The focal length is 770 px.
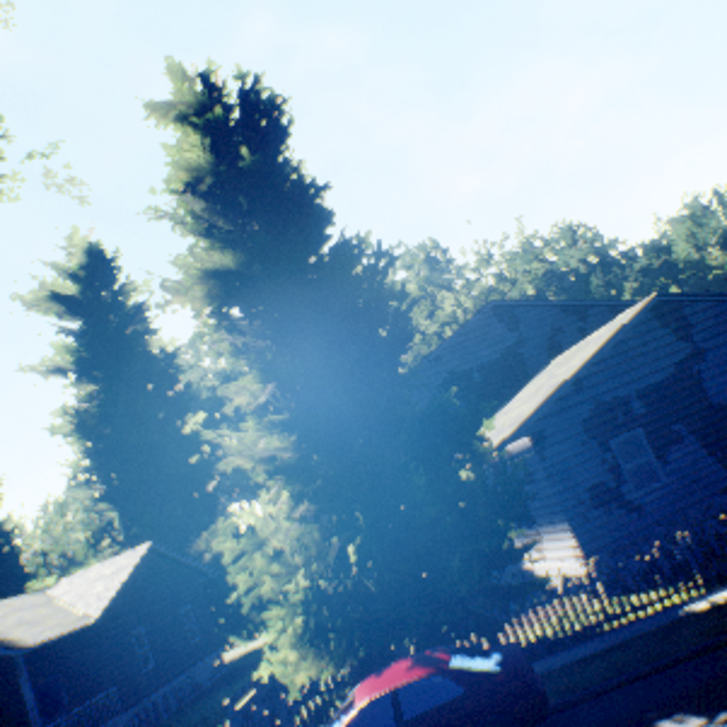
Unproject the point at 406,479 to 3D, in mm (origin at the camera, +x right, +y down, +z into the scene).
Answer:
(893, 2338, 15908)

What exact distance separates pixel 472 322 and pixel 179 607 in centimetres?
1879

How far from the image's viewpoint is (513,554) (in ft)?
58.3

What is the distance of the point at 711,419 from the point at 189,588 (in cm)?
2619

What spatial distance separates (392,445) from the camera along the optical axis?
57.7 feet

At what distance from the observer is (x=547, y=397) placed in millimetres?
20184

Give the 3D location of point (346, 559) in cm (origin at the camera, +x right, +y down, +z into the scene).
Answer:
(-33, 396, 1607)

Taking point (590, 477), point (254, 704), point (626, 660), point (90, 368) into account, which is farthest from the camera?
point (90, 368)

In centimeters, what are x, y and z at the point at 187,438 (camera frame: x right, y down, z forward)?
(-939, 395, 4175)

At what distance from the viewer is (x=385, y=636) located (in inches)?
634

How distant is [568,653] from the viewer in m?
16.1

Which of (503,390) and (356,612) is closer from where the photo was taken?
(356,612)

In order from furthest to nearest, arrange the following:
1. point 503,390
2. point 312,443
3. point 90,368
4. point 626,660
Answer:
point 90,368, point 503,390, point 312,443, point 626,660

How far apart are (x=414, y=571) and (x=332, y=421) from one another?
363cm

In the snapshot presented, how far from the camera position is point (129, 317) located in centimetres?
4442

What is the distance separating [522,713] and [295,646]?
6096 millimetres

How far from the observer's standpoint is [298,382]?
16.7m

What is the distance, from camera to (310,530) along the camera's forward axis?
17301 millimetres

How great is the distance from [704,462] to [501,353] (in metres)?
11.7

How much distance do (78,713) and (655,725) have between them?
964 inches

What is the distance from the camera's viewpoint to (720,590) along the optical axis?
15828 millimetres

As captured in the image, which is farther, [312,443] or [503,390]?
[503,390]
